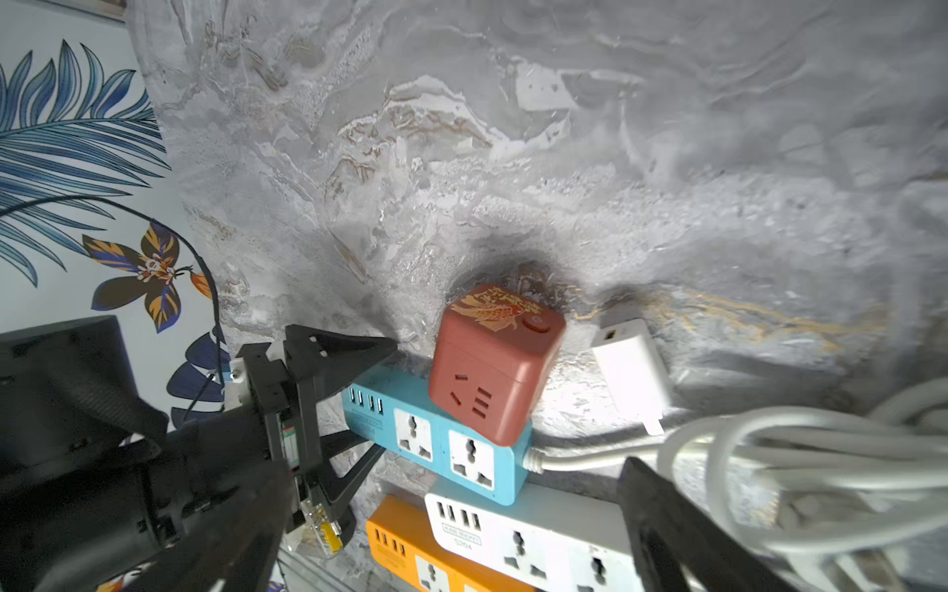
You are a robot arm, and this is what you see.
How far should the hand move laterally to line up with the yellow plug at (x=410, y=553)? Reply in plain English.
It comes to 4.6 cm left.
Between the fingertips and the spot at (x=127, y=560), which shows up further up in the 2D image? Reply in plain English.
In the 2D image, the fingertips appear further up.
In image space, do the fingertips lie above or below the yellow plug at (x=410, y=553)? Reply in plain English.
The fingertips appear above the yellow plug at (x=410, y=553) in the shot.
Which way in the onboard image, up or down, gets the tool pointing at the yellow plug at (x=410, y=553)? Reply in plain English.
Head down to aim at the yellow plug at (x=410, y=553).
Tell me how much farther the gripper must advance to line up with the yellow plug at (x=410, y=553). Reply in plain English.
10.2 cm or so.
